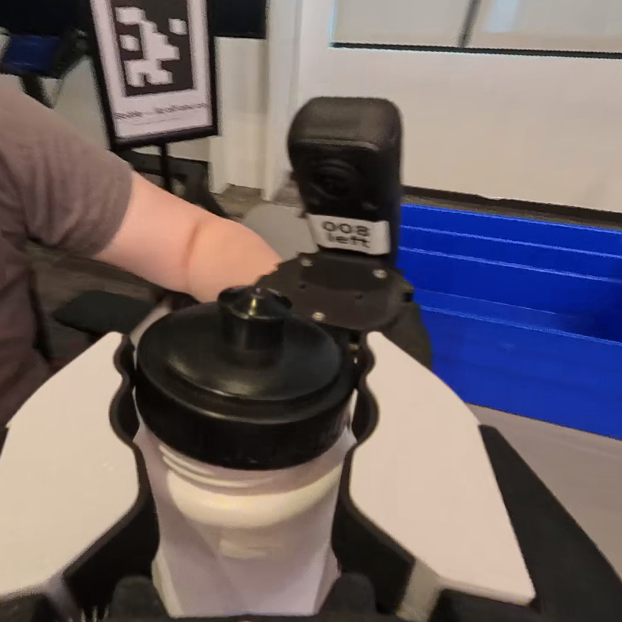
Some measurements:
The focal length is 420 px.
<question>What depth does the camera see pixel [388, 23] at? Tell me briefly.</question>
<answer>I'd say 255.6 cm.</answer>
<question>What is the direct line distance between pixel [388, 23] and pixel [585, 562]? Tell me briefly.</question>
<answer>It's about 296.0 cm.</answer>
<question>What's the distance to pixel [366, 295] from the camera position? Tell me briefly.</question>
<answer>It's about 22.0 cm away.</answer>
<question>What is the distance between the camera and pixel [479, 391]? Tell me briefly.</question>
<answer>I'd estimate 39.9 cm.</answer>
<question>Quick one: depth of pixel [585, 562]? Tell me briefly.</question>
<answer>Roughly 6.7 cm from the viewpoint.</answer>
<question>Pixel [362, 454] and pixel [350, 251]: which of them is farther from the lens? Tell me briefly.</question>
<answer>Pixel [350, 251], I'd say.</answer>
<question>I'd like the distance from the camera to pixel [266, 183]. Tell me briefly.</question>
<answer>Pixel [266, 183] sits about 266.9 cm away.</answer>
